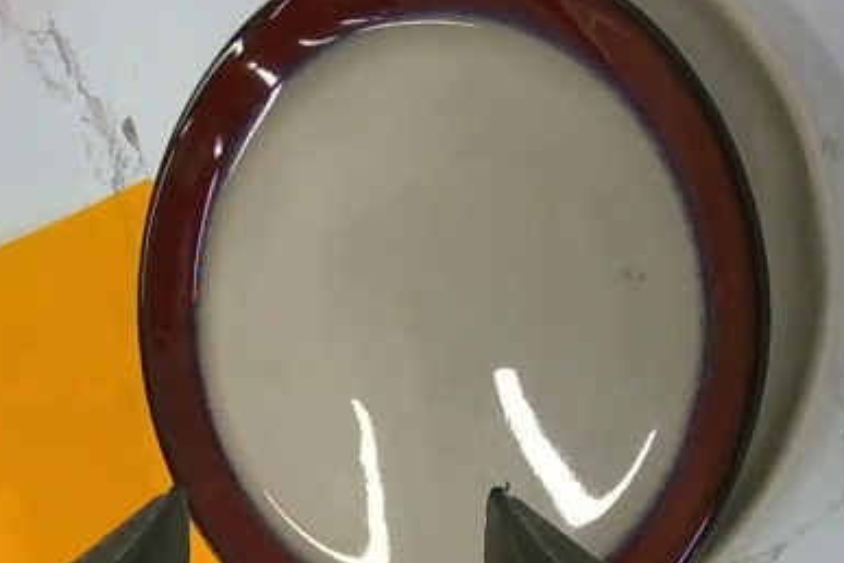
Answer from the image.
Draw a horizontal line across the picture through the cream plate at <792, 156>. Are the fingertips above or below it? Below
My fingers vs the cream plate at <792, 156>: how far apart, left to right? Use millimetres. 105 millimetres to the right
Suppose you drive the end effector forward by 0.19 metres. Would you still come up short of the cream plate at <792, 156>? No
